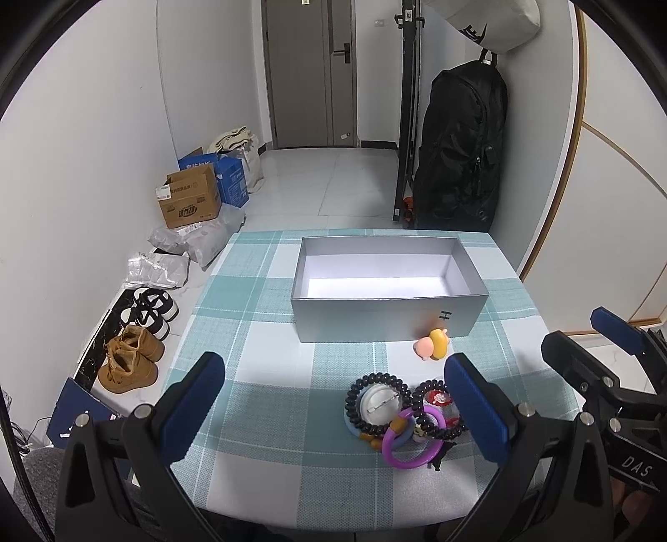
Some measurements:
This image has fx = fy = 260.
What's the depth to the spot at pixel x=332, y=150?
(a) 218.6 centimetres (b) 378.2 centimetres
(a)
In this picture, how far from the camera is the spot at pixel x=338, y=312?
(a) 11.1 centimetres (b) 2.9 centimetres (c) 5.7 centimetres (d) 21.9 centimetres
(d)
Between the spot at pixel x=364, y=339 and the spot at pixel x=345, y=261, which is further from where the shot was taken?
(a) the spot at pixel x=345, y=261 (b) the spot at pixel x=364, y=339
(a)
How far into the scene is the spot at pixel x=329, y=284, counting from the camera?
(a) 16.4 centimetres (b) 31.1 centimetres (c) 8.6 centimetres
(b)
I need the actual distance from the spot at pixel x=364, y=339 to the spot at pixel x=345, y=261, not the on-screen one.
(a) 9.8 centimetres (b) 39.9 centimetres (c) 4.8 centimetres (d) 19.8 centimetres
(a)
Which is at less depth: the spot at pixel x=453, y=224 or the spot at pixel x=370, y=260?
(a) the spot at pixel x=370, y=260 (b) the spot at pixel x=453, y=224
(a)
How much distance lies between the spot at pixel x=338, y=312 and the spot at pixel x=453, y=224, point to point?
(a) 42.4 centimetres (b) 72.5 centimetres
(a)
